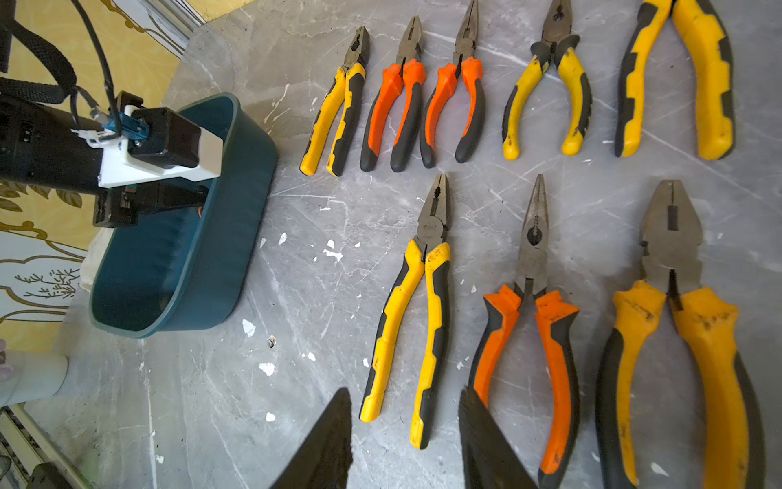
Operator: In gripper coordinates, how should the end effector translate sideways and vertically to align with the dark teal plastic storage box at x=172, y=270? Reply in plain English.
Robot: To center the dark teal plastic storage box at x=172, y=270 on the tool axis, the gripper moves 0.292 m to the left and 0.094 m down.
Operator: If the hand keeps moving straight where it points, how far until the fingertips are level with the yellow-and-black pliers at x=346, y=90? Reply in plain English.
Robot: The remaining forward travel before the fingers are even with the yellow-and-black pliers at x=346, y=90 is 0.271 m.
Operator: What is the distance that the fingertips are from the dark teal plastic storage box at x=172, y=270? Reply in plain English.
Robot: Straight-line range from the fingertips to the dark teal plastic storage box: 0.386 m.
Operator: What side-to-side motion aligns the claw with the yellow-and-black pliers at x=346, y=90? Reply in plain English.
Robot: The off-center distance of the yellow-and-black pliers at x=346, y=90 from the gripper centerline is 0.060 m to the left.
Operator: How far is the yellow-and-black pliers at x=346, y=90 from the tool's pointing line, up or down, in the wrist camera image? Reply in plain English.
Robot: From the hand camera's perspective, the yellow-and-black pliers at x=346, y=90 are offset from the gripper centerline by 0.096 m up.
